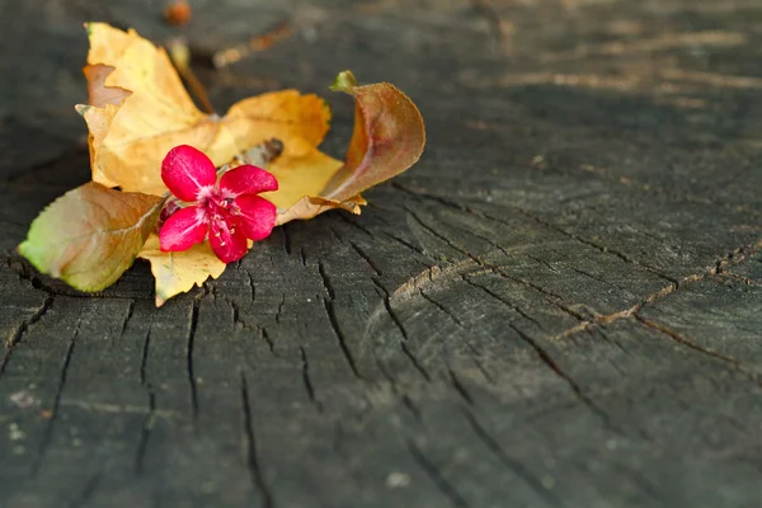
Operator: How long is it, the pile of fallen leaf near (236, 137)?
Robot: I make the pile of fallen leaf near (236, 137) about 13.4cm.
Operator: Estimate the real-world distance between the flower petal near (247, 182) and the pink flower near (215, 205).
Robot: Straight line: 1.2cm.
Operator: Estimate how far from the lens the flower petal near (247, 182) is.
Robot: Close to 41.3cm.
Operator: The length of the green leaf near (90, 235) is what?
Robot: It's about 4.4cm long.
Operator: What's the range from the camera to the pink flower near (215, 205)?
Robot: Its depth is about 41.2cm.
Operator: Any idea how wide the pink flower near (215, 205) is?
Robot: Close to 3.8cm.
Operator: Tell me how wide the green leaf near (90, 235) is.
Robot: About 3.0cm across.
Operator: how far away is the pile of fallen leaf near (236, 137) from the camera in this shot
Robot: The depth is 46.5cm.
